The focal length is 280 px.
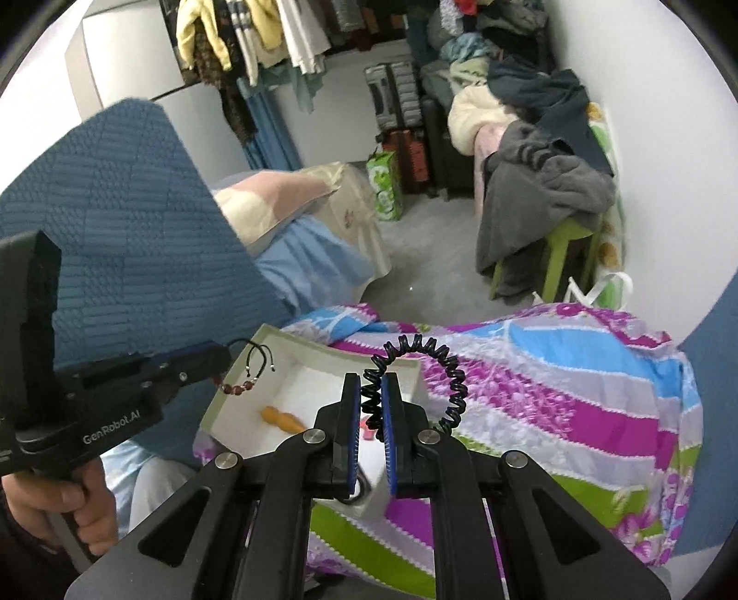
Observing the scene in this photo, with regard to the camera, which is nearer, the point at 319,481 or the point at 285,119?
the point at 319,481

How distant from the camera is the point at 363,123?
1.887 metres

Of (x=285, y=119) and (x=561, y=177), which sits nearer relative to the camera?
(x=561, y=177)

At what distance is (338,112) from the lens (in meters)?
1.855

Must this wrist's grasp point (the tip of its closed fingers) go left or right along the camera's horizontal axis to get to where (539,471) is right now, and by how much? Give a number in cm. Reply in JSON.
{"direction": "right", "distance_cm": 4.5}

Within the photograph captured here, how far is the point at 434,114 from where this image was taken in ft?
3.780

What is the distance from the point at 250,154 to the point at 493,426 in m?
2.655

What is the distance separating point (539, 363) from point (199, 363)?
0.411m

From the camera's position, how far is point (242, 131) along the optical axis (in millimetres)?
1336

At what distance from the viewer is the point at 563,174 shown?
0.497 metres

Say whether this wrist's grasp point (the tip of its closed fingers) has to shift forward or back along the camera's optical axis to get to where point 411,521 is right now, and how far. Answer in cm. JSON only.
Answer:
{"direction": "forward", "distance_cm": 13.6}

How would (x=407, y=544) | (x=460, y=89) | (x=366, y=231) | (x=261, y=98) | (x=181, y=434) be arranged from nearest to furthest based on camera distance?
(x=407, y=544) < (x=181, y=434) < (x=366, y=231) < (x=460, y=89) < (x=261, y=98)

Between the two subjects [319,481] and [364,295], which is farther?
[364,295]

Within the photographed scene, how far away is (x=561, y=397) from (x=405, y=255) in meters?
1.039

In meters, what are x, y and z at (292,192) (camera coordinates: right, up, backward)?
(-0.150, 0.232, -0.523)

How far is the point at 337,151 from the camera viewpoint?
216.8cm

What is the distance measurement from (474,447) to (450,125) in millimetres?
1247

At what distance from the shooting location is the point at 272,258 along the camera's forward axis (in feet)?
1.675

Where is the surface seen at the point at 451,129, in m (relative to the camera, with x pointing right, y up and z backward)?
(0.373, 0.787, -1.034)

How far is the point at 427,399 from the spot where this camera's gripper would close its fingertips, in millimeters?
257

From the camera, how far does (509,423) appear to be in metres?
0.319

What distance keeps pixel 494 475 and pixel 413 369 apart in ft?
0.821

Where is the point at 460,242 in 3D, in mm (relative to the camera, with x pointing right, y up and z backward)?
(434, 309, -1258)

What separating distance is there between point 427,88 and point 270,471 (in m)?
1.608

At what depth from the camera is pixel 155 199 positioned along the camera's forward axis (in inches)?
10.82

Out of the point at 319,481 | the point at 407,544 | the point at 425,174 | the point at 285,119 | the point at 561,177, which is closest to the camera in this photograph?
the point at 319,481

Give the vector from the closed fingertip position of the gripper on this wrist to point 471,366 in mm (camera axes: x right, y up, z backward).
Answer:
(145, -46, -246)
